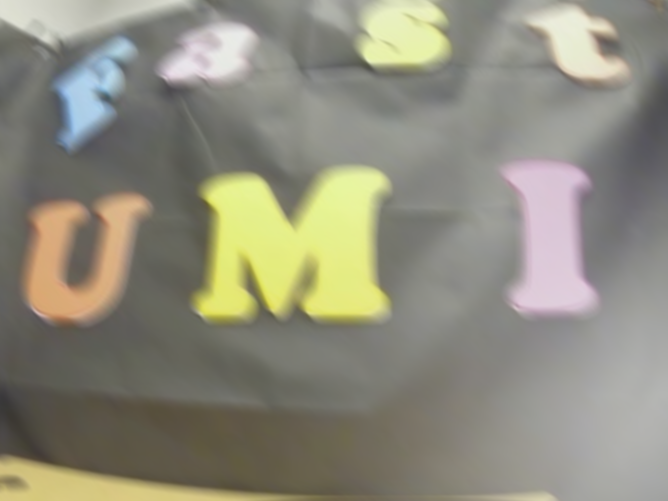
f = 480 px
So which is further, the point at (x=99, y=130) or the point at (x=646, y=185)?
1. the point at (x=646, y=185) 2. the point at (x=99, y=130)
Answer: 2. the point at (x=99, y=130)
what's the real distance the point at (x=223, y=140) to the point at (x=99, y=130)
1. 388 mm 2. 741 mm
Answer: 1. 388 mm
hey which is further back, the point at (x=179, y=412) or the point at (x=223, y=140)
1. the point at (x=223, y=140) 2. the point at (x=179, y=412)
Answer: 1. the point at (x=223, y=140)
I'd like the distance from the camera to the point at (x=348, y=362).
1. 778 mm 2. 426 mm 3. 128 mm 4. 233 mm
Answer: 1. 778 mm
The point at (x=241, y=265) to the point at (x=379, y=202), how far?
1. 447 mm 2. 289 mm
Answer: 2. 289 mm
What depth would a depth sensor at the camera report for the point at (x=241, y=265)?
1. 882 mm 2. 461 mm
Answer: 1. 882 mm
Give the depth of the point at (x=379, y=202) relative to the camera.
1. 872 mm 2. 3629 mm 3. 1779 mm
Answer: 1. 872 mm
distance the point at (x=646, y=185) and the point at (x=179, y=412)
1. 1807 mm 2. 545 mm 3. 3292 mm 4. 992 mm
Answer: 4. 992 mm
